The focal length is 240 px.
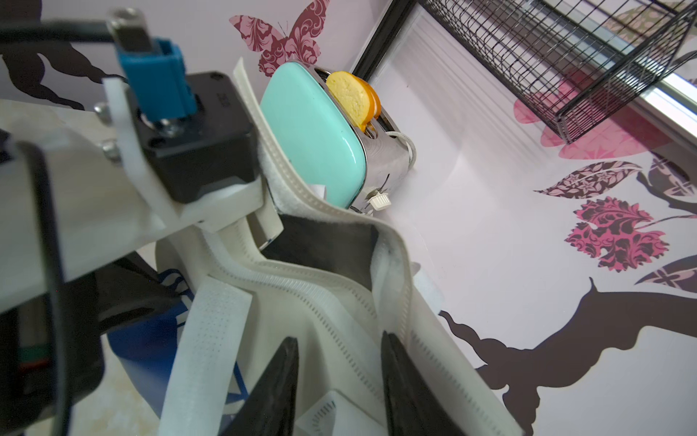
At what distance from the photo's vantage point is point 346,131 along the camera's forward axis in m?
0.338

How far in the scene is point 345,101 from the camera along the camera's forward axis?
14.97 inches

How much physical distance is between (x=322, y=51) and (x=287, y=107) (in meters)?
0.190

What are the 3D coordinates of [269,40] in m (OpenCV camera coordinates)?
(-0.126, -0.284, 0.442)

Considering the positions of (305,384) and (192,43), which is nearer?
(305,384)

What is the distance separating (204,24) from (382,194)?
379mm

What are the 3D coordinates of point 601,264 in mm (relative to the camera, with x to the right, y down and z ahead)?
(336, 66, 313)

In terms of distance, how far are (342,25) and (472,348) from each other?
0.610 metres

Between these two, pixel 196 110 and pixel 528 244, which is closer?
pixel 196 110

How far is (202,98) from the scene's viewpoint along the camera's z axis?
7.8 cm

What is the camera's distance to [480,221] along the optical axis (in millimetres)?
417

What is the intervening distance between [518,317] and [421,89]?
16.17 inches

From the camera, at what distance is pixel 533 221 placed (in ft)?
1.191

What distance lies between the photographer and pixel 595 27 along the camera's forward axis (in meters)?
0.287

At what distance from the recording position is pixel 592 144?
1.028ft

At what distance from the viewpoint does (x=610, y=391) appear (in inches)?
12.35

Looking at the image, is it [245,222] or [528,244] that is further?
[528,244]
